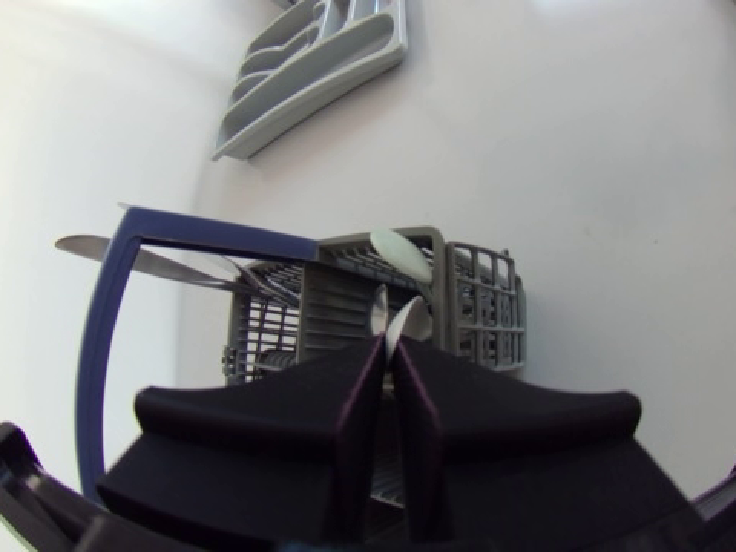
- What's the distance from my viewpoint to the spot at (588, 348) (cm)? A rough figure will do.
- 17 centimetres from the camera.
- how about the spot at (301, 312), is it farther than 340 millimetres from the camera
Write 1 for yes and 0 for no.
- 0
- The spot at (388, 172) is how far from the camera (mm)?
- Its depth is about 306 millimetres.
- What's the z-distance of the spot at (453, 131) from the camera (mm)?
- Estimated at 266 millimetres.
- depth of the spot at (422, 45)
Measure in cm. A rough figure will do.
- I'd estimate 31 centimetres.
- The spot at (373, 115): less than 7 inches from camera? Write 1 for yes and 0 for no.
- 0
